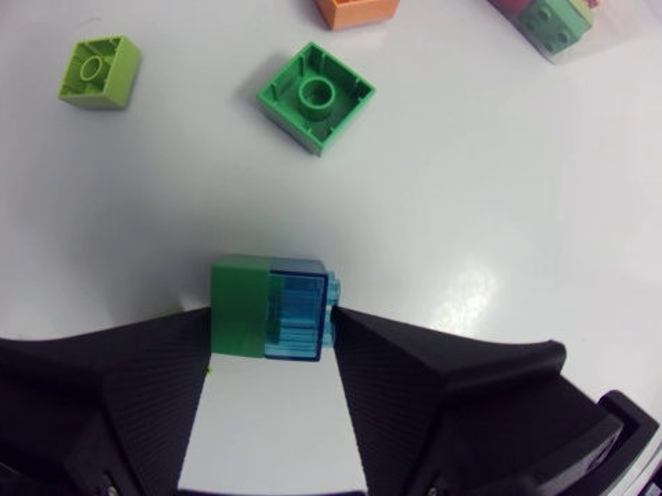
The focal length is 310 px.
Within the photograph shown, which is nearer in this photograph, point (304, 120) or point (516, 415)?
point (516, 415)

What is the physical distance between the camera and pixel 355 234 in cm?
13.0

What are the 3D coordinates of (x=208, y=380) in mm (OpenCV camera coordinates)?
(-55, 64, 131)

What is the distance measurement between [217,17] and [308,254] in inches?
4.87

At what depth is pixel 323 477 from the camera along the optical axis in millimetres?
142

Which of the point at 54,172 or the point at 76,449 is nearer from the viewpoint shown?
the point at 76,449

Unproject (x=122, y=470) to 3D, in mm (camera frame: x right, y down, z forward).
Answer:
(-41, 49, 42)

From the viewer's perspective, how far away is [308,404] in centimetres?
13.6

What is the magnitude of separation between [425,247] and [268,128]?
0.08 metres

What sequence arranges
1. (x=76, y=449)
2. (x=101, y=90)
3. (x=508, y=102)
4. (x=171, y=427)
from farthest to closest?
(x=508, y=102) → (x=101, y=90) → (x=171, y=427) → (x=76, y=449)

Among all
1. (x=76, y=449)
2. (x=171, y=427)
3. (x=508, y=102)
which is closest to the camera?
(x=76, y=449)

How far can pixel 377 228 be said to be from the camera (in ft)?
0.43

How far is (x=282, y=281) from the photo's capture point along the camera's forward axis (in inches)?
4.46

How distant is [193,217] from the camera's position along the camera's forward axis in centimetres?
12.3

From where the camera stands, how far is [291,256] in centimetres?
12.9

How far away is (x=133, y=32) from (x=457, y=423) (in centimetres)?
20.1

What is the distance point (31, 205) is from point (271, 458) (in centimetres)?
19.3

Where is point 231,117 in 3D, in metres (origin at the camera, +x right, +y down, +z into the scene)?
(-0.041, -0.056, 0.121)

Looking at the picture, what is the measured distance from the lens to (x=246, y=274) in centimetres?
11.2

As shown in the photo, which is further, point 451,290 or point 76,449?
point 451,290

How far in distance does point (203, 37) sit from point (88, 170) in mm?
87

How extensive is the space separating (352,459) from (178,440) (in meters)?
0.10

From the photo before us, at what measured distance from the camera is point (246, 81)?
12.0 cm
